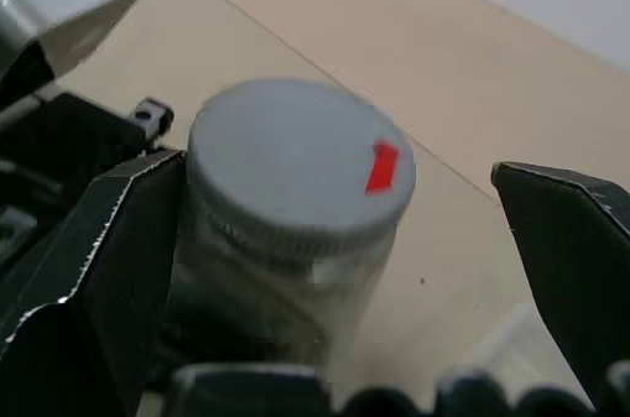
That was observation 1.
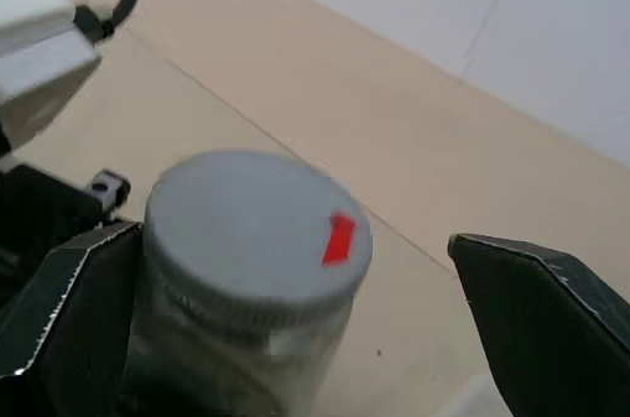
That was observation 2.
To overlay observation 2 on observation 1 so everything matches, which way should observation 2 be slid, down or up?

up

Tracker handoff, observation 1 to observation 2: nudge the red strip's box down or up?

down

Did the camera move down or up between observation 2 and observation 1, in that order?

down

